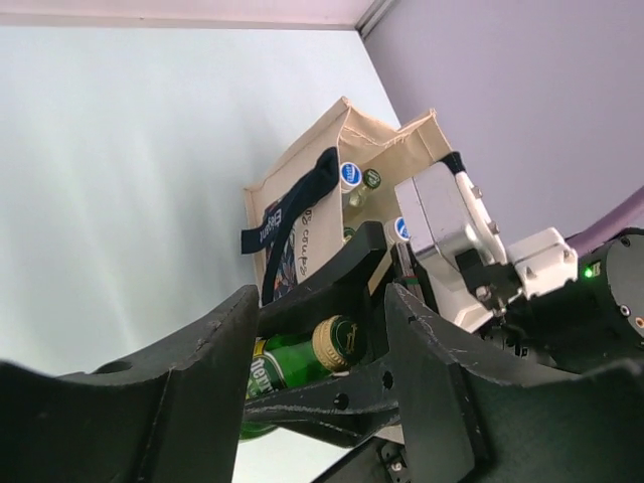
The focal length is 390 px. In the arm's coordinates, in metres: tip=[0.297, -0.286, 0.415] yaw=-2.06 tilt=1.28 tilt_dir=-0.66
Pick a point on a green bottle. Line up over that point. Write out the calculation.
Green bottle: pixel (287, 361)
Going straight down, the gripper lands at: (160, 358)
Gap right in the picture ~ 0.031 m
Gap up in the picture ~ -0.020 m
Picture right, in the arm's axes = (cos(yaw), sin(yaw)) = (cos(-2.06), sin(-2.06)) = (-0.470, -0.883)
Picture up, in the arm's axes = (-sin(yaw), cos(yaw)) = (0.883, -0.470)
Move = gap right * picture right + gap up * picture up = 0.031 * (-0.470, -0.883) + (-0.020) * (0.883, -0.470) = (-0.032, -0.018) m
Goal = tip + move = (0.297, -0.286) + (-0.032, -0.018) = (0.265, -0.304) m
Length of the move = sqrt((-0.032)**2 + (-0.018)**2) = 0.037 m
Lined up before moving (within 0.02 m)? 0.037 >= 0.02, so no
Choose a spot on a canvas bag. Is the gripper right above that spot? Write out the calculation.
Canvas bag: pixel (398, 153)
Going straight down, the gripper lands at: (160, 358)
Gap right in the picture ~ 0.224 m
Gap up in the picture ~ 0.247 m
Picture right, in the arm's axes = (cos(yaw), sin(yaw)) = (cos(-2.06), sin(-2.06)) = (-0.470, -0.883)
Picture up, in the arm's axes = (-sin(yaw), cos(yaw)) = (0.883, -0.470)
Move = gap right * picture right + gap up * picture up = 0.224 * (-0.470, -0.883) + 0.247 * (0.883, -0.470) = (0.113, -0.314) m
Goal = tip + move = (0.297, -0.286) + (0.113, -0.314) = (0.410, -0.600) m
Length of the move = sqrt(0.113**2 + (-0.314)**2) = 0.334 m
Lined up (within 0.02 m)? 0.334 >= 0.02, so no
